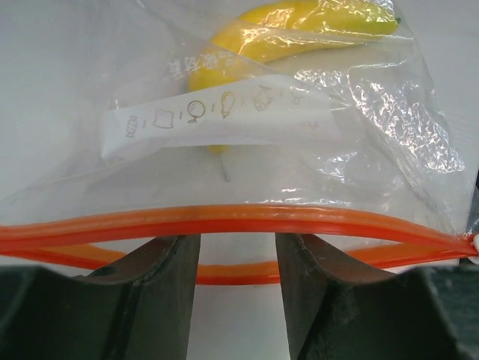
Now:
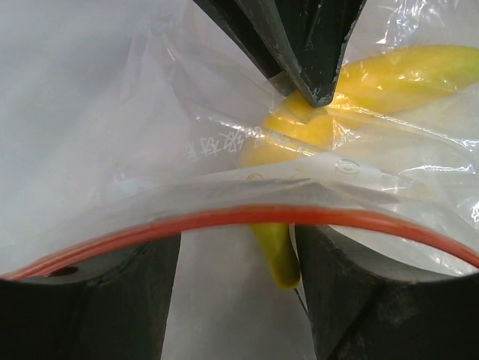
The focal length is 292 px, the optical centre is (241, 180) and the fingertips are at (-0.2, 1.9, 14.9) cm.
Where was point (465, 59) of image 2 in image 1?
[381, 15]
